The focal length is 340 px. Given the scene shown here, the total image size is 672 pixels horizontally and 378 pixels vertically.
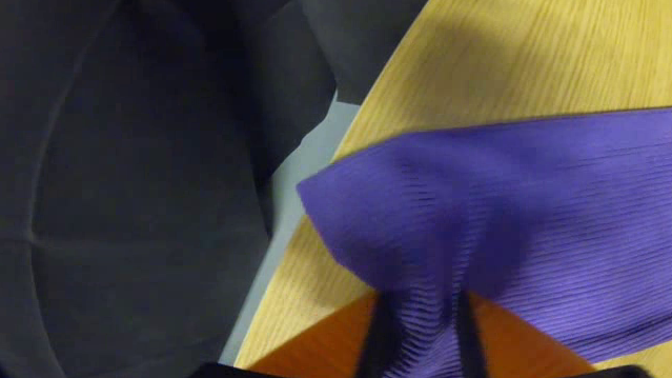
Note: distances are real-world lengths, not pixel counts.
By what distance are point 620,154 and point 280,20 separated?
59.1cm

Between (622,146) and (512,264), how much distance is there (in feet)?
0.304

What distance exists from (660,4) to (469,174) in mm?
211

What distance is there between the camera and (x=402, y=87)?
15.5cm

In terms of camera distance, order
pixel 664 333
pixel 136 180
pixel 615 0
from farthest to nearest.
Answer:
pixel 136 180 → pixel 615 0 → pixel 664 333

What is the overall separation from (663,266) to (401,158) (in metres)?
0.163

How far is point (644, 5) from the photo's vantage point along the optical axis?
11.8 cm

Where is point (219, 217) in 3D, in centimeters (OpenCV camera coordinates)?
(-20.0, 5.6, 54.8)

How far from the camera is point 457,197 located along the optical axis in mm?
145

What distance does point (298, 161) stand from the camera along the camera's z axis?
78.2 cm

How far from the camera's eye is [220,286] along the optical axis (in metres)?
0.567

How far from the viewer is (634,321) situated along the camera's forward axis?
114 mm

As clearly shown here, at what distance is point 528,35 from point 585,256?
0.452ft

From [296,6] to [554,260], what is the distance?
1.971 ft

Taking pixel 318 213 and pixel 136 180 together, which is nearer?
pixel 318 213

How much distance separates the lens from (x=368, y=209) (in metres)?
0.152

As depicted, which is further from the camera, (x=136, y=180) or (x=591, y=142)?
(x=136, y=180)

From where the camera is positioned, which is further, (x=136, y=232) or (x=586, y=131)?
(x=136, y=232)

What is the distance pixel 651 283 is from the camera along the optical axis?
114mm

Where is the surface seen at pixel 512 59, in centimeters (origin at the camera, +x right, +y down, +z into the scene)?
(8.8, -7.6, 14.2)

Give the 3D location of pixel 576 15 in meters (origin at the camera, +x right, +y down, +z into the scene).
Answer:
(0.135, -0.117, 0.134)

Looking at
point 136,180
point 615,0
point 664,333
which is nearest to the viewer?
point 664,333

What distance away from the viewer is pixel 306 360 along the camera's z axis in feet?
0.312
